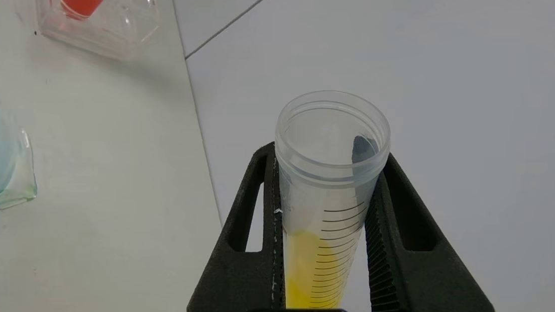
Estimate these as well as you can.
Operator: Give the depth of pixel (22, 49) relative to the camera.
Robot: 289 mm
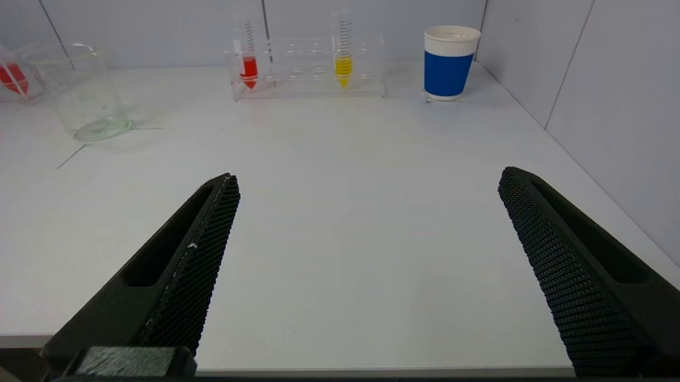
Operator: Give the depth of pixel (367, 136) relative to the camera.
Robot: 429 mm
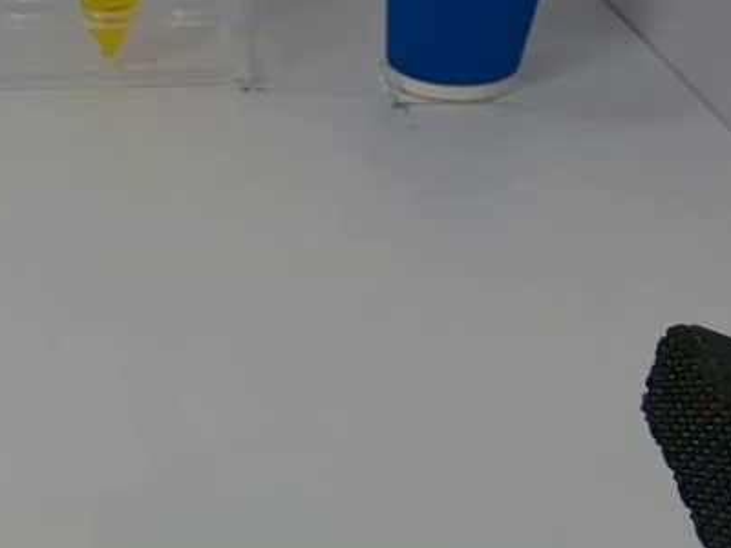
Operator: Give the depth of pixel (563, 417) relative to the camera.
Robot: 355 mm
